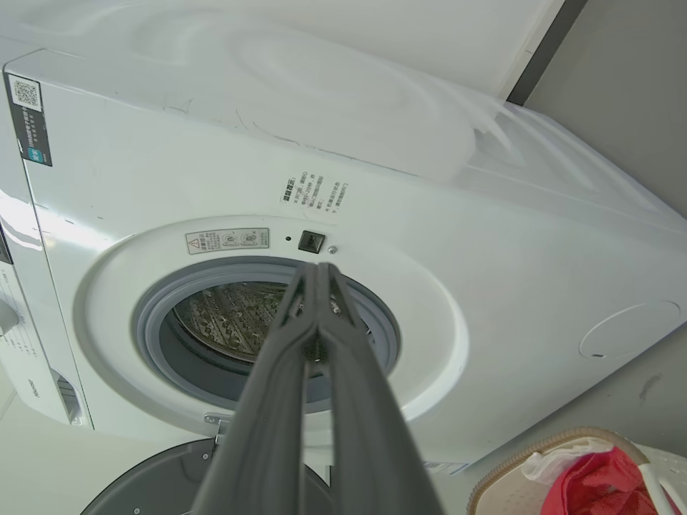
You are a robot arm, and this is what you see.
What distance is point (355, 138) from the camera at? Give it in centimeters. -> 30.0 centimeters
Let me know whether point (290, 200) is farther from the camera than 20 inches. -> No
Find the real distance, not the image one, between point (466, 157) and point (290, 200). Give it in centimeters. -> 19.1 centimeters
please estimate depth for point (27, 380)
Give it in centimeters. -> 46.1 centimeters
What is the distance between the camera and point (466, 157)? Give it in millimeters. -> 363 millimeters
